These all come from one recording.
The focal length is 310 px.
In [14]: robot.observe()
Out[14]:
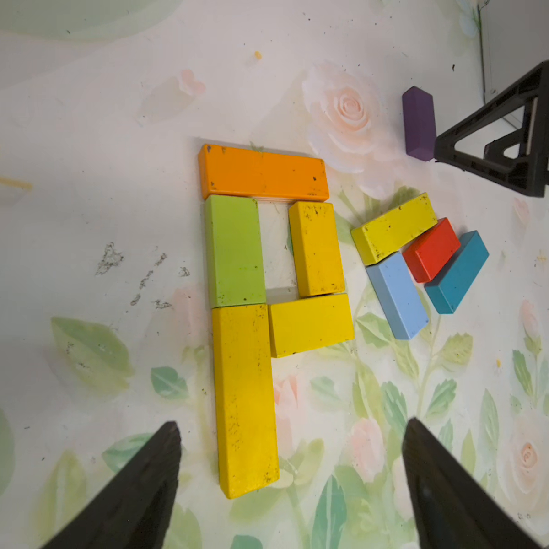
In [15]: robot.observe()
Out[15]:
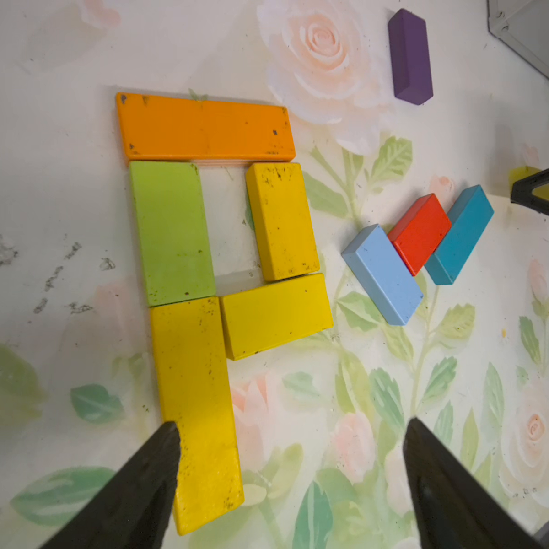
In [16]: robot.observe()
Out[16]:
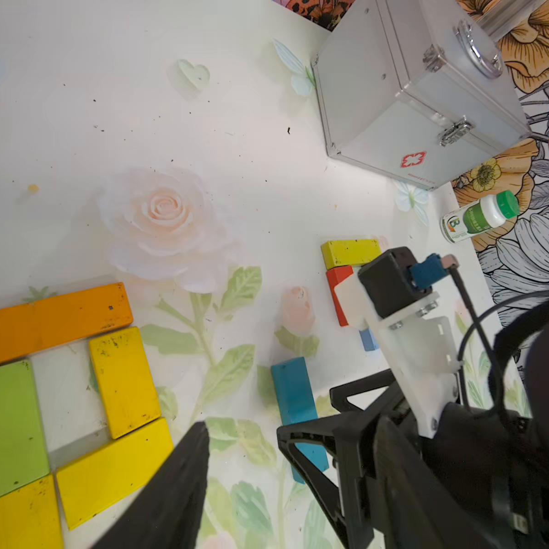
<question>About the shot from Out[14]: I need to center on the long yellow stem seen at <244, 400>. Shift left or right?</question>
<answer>left</answer>
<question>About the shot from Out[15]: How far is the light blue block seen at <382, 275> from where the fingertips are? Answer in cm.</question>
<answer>12.5</answer>
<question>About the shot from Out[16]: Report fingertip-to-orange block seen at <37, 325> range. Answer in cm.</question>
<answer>18.0</answer>
